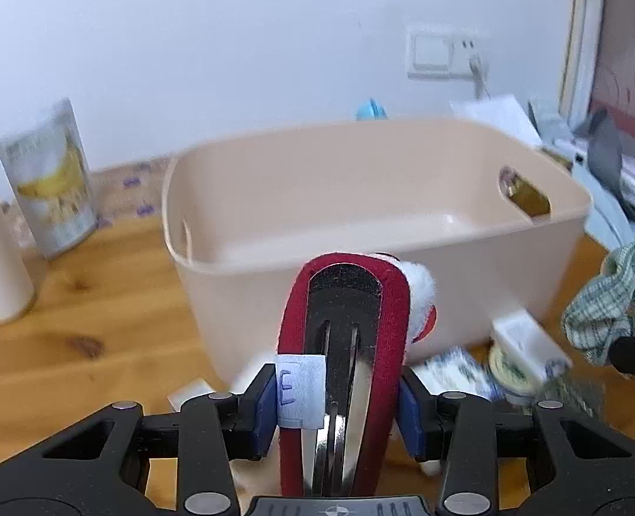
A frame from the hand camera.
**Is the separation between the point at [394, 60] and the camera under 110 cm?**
yes

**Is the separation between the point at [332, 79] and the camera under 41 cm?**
no

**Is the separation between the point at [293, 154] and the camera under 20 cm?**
no

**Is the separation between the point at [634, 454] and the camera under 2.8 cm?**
no

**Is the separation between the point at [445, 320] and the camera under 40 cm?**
yes

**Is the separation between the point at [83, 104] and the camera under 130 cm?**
yes

